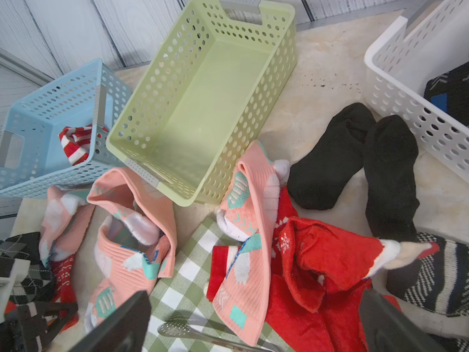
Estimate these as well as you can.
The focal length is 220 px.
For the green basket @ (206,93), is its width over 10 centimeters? Yes.
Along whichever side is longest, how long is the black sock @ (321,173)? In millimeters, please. Approx. 148 millimeters.
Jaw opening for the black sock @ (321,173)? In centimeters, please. Approx. 6.3 centimeters.
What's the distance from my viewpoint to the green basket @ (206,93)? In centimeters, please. Approx. 40.7 centimeters.
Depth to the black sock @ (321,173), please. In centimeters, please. Approx. 29.6 centimeters.
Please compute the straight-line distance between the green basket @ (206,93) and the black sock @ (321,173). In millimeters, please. Approx. 257 millimeters.
